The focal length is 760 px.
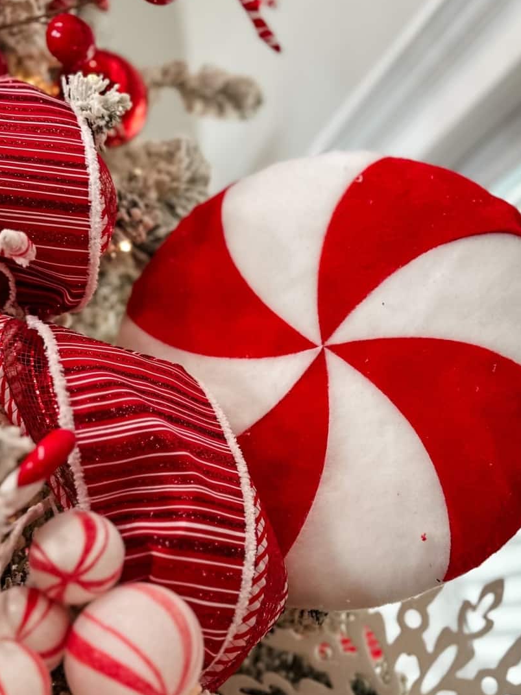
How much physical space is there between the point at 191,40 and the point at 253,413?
1257mm

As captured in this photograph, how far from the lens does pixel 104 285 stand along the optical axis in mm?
733

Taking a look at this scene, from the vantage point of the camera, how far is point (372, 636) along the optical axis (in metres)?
0.83

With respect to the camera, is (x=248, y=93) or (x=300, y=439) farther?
(x=248, y=93)

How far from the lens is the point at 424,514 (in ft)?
1.53

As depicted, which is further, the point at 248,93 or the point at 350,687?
the point at 248,93

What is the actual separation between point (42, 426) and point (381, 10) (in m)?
0.97

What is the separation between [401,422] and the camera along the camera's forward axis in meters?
0.49

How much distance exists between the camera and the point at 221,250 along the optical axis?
1.83 feet

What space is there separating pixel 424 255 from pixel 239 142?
99 cm

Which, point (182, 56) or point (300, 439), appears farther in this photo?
point (182, 56)

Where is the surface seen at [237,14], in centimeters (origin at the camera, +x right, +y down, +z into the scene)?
(-4, -61, 145)

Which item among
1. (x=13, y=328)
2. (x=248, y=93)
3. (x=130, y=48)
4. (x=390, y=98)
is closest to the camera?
(x=13, y=328)

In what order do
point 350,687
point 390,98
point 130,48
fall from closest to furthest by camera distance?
point 350,687, point 390,98, point 130,48

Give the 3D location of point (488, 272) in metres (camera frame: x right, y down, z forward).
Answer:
(0.16, -0.05, 0.52)

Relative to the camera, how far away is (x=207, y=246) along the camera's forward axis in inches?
22.2

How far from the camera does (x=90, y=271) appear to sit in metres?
0.48

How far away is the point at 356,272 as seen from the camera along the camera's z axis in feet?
1.74

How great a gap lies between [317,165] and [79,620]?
1.20 feet

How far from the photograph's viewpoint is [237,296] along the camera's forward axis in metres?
0.54

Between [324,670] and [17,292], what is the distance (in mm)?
408

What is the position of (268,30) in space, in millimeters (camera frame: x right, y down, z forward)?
(8, -267, 661)

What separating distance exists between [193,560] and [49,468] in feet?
0.31
